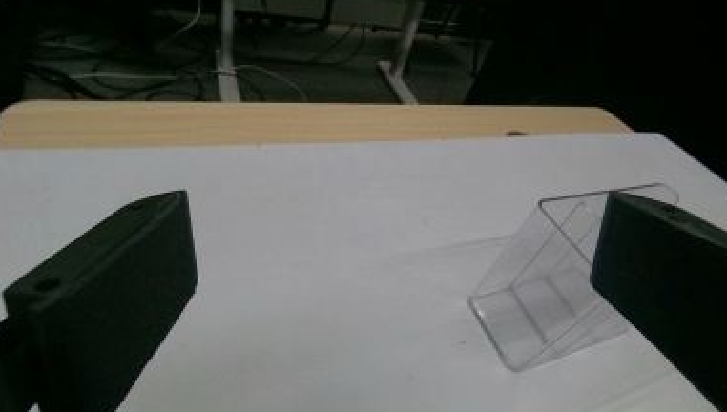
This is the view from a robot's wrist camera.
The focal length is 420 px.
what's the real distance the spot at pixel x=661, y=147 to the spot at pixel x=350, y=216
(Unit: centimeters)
50.2 centimeters
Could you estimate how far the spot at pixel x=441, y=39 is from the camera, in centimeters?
245.0 centimeters
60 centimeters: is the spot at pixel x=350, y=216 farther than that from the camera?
Nope
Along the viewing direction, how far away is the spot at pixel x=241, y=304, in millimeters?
262 millimeters
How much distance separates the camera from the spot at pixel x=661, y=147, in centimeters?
57.8 centimeters
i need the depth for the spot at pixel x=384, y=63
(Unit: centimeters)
197.5 centimeters
